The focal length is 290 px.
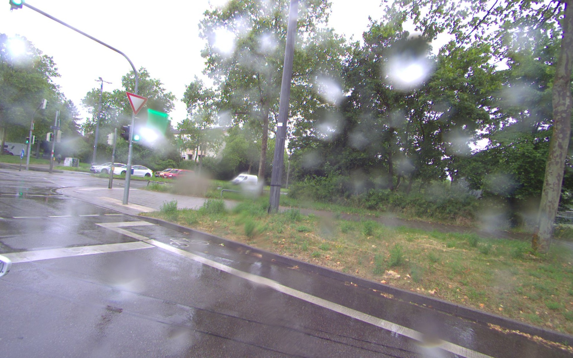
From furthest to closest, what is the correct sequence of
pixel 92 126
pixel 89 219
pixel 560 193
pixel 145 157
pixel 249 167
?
pixel 249 167 > pixel 145 157 > pixel 92 126 > pixel 89 219 > pixel 560 193

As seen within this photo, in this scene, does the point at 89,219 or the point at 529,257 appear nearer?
the point at 529,257

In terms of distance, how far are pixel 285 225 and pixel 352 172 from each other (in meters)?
9.88

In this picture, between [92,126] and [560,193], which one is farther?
[92,126]

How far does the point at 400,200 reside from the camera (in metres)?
14.9

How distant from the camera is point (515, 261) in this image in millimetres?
6339

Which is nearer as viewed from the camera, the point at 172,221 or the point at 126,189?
the point at 172,221

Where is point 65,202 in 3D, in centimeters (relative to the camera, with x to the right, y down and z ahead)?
(-763, 49, 1010)

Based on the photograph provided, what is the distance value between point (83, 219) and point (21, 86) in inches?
1689

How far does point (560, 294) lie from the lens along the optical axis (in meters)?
4.82

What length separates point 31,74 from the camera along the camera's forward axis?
136 ft

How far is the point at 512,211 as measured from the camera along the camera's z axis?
1327 cm

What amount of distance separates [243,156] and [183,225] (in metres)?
59.0

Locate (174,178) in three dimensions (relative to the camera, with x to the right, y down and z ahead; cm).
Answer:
(-1428, -105, 3711)

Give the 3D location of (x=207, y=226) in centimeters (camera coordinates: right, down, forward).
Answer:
(-217, 103, 797)

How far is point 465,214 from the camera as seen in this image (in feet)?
43.0

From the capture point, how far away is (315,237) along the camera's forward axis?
7427mm

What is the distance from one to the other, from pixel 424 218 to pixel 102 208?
13.1 m

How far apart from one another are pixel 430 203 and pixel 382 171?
429cm

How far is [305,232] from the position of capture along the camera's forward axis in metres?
7.76

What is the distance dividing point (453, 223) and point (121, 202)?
13914 millimetres

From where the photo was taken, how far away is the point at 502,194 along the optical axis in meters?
12.8

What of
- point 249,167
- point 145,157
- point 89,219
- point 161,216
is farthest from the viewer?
point 249,167
